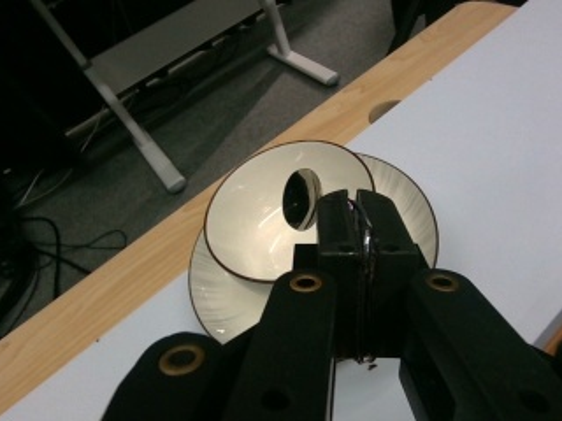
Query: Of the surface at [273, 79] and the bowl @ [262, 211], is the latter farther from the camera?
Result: no
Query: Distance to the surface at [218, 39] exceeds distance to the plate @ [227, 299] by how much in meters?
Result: 1.85
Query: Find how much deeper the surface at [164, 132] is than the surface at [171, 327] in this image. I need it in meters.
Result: 1.45
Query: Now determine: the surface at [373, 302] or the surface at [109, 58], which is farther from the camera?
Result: surface at [109, 58]
